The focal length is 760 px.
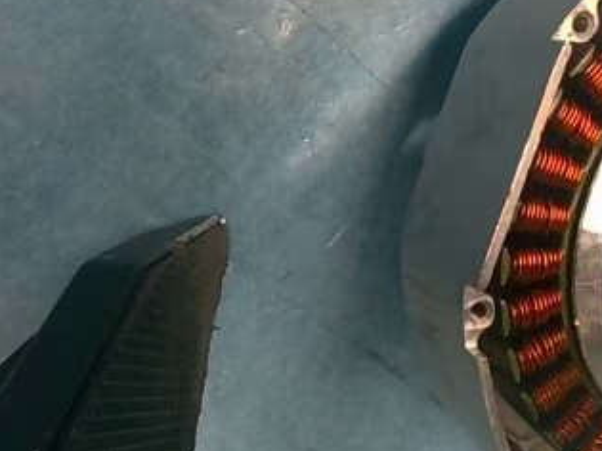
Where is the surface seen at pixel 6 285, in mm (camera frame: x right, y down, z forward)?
(-37, 7, 102)

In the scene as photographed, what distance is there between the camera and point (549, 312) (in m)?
0.098

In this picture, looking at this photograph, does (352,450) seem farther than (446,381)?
Yes

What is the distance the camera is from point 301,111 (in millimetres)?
106

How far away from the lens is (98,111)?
0.099m

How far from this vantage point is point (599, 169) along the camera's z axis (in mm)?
94

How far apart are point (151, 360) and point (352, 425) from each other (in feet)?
0.176

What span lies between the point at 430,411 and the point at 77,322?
71 millimetres

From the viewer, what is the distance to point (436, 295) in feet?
0.309

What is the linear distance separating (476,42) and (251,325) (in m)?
0.052

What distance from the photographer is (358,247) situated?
11.4 centimetres

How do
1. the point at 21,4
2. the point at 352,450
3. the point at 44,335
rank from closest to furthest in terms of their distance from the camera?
the point at 44,335 < the point at 21,4 < the point at 352,450

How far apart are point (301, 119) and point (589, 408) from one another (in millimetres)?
57

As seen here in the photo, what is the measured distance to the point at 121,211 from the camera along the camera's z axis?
0.103 m

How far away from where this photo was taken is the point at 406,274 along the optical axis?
10.5 centimetres

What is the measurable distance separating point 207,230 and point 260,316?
2.1cm

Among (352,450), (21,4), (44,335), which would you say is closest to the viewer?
(44,335)

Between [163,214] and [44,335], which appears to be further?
[163,214]

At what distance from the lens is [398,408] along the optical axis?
0.410 feet

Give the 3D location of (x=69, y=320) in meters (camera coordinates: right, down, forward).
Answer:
(-0.021, 0.009, 0.074)

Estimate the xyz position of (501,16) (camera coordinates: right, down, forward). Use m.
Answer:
(0.027, -0.028, 0.097)

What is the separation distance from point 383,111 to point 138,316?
5.0 cm
